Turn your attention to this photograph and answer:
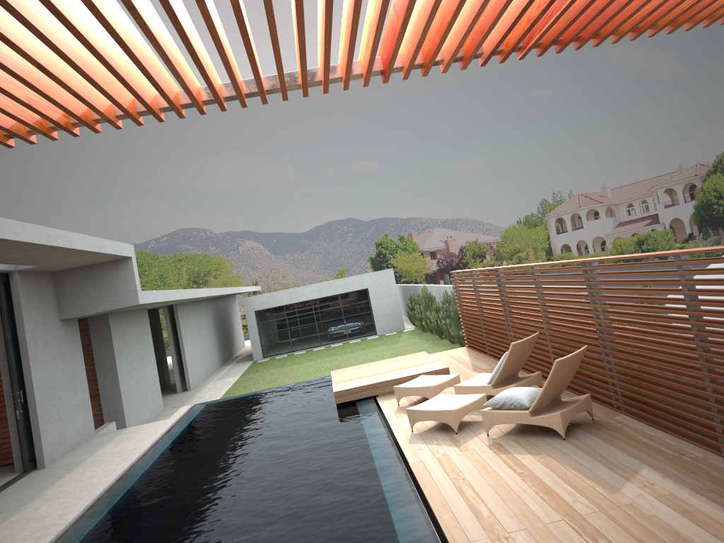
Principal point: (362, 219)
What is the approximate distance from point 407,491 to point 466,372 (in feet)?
18.0

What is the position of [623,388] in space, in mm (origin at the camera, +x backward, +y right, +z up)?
(-6887, 2880, -1868)

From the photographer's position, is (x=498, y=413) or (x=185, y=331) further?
(x=185, y=331)

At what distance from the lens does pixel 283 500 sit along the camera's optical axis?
20.7 ft

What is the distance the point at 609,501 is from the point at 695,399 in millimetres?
1329

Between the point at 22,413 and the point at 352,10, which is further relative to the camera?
the point at 22,413

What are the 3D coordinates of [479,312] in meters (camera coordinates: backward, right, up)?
(-12.39, 2.33, -1.86)

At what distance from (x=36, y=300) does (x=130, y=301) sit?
161 centimetres

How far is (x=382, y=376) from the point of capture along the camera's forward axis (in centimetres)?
1105

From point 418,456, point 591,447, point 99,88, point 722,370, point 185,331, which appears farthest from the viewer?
point 185,331

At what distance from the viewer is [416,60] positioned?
11.0ft

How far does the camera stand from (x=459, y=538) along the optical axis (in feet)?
15.3

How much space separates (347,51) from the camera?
113 inches

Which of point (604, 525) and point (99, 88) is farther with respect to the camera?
point (604, 525)

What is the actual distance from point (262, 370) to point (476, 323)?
40.0ft

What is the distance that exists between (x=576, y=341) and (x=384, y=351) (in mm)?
13881

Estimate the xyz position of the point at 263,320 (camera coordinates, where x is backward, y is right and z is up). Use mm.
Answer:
(-27643, -4364, -4494)

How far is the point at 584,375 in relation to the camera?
25.8 ft

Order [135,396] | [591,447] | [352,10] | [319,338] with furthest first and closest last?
[319,338]
[135,396]
[591,447]
[352,10]

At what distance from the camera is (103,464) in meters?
9.57

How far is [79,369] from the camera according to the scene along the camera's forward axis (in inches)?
483

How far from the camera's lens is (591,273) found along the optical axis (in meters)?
7.09

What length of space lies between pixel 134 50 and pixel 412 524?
435cm
